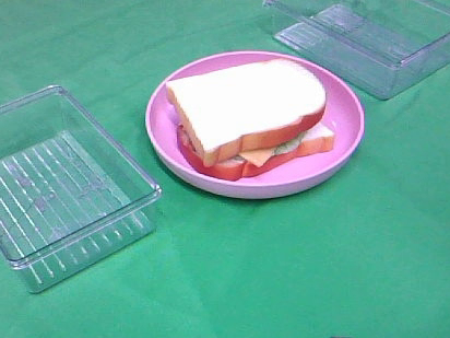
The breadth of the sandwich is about fourteen centimetres.
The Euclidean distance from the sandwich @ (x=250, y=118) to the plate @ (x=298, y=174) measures seven centimetres.
